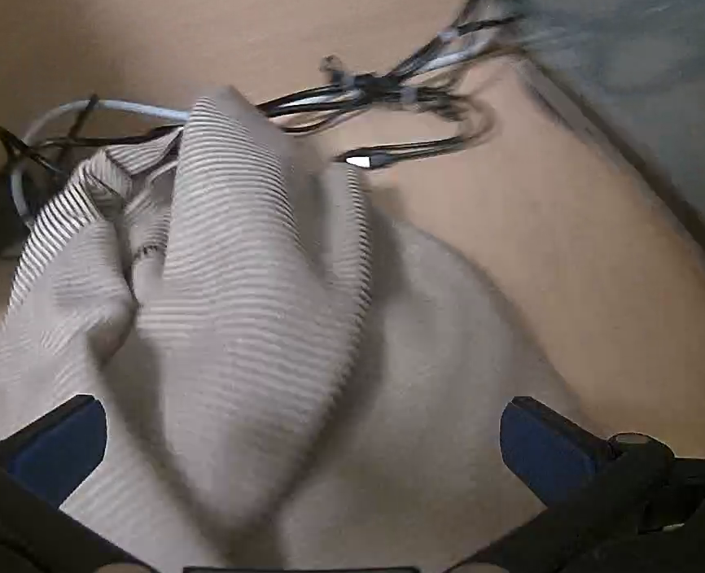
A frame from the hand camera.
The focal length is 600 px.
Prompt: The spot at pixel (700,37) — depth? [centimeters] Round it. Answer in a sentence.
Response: It's 16 cm away.

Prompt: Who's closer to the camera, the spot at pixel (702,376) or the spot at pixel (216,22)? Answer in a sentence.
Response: The spot at pixel (702,376) is in front.

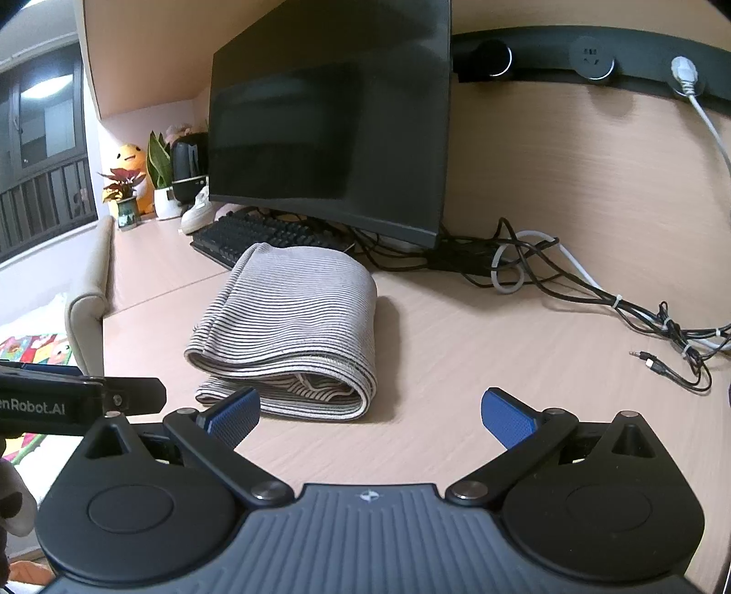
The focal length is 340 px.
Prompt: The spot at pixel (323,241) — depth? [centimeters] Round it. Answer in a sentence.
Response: It's 50 cm away.

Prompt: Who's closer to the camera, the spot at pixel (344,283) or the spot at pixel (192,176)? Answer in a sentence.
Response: The spot at pixel (344,283) is in front.

